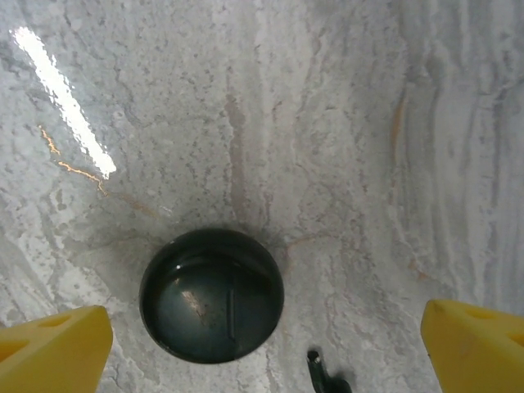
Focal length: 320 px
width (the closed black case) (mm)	48
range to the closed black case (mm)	106
